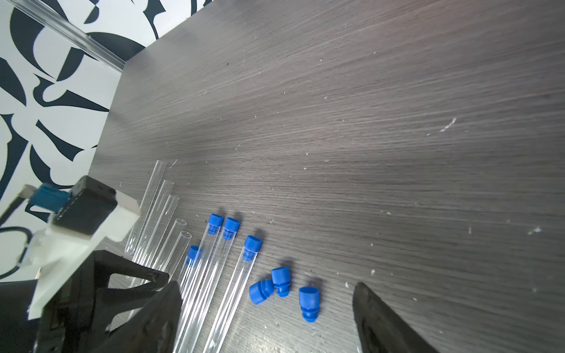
how far the test tube seen at [252, 246] from gripper fingers
Measure in m. Reply in plain English. Distance from the claw tips to the test tube seen at [252, 246] is estimated at 0.100 m.
How far should the end effector advance along its axis to be level with the blue stopper seen at [309, 294] in m? Reply in plain English. Counting only the direction the gripper points, the blue stopper seen at [309, 294] is ahead of the jaw tips by 0.035 m.
to reach the blue stopper seen at [309, 294] do the jaws go right? True or false? true
